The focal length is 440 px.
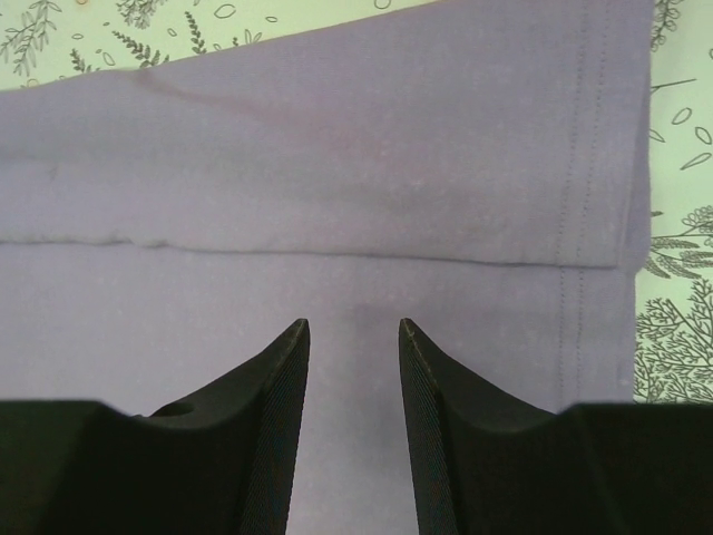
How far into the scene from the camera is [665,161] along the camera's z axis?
15.1 cm

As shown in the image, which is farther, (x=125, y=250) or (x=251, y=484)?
(x=125, y=250)

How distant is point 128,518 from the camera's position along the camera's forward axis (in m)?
0.04

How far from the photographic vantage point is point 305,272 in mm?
200

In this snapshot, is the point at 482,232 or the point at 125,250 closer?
the point at 482,232

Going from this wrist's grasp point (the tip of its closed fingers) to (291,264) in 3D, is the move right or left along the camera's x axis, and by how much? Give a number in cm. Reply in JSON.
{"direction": "left", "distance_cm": 2.9}

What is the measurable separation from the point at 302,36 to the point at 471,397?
165 millimetres

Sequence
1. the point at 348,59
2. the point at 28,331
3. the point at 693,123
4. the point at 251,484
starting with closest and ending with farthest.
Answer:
the point at 251,484
the point at 693,123
the point at 348,59
the point at 28,331

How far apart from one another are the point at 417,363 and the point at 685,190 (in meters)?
0.12

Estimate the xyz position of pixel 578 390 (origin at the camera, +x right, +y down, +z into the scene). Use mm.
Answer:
(88, 47, 172)

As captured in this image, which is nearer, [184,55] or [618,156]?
[618,156]

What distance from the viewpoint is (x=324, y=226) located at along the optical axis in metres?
0.19

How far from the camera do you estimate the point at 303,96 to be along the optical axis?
0.19m

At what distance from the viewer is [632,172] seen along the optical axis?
0.15m

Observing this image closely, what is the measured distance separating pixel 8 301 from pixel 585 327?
315 mm

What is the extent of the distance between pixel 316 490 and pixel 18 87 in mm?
268

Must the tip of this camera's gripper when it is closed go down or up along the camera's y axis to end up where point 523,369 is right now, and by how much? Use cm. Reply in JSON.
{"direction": "down", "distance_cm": 2.0}

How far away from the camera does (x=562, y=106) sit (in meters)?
0.16

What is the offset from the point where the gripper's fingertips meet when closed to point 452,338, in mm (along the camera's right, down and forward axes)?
(42, 8, 35)

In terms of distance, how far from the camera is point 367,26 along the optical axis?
17.4 cm

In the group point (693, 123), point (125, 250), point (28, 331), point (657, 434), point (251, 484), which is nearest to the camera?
point (657, 434)

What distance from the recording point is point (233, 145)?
20.1 cm

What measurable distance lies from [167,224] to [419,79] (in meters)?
0.14

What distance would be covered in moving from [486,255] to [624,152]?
2.36 inches

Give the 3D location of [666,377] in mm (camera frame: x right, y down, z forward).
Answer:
(116, 39, 161)

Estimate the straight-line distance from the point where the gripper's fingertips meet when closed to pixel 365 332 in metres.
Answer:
0.05

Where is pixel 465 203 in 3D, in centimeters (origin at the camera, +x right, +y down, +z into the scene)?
(4.3, -2.7, 17.3)
